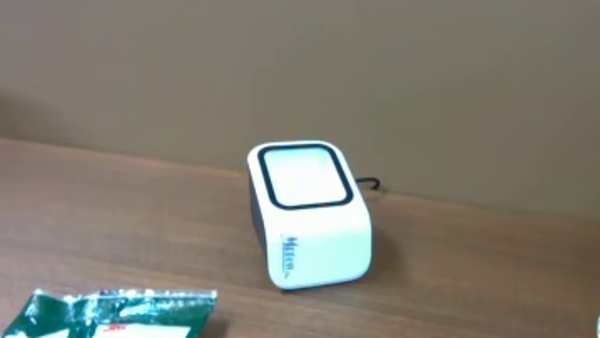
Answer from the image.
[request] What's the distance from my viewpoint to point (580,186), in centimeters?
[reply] 56.2 centimeters
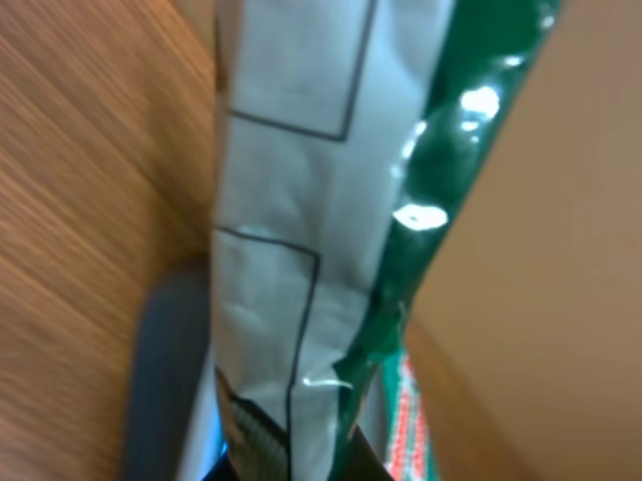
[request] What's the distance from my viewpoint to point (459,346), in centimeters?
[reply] 41.6 centimeters
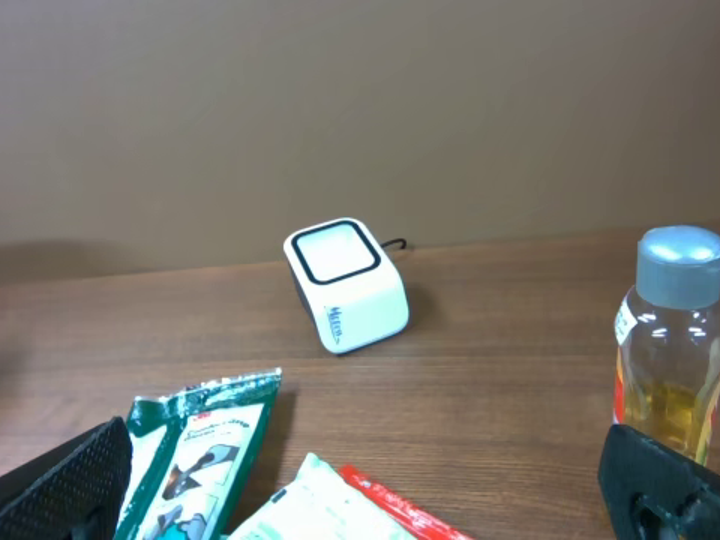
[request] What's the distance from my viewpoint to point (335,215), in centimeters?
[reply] 64.2 centimeters
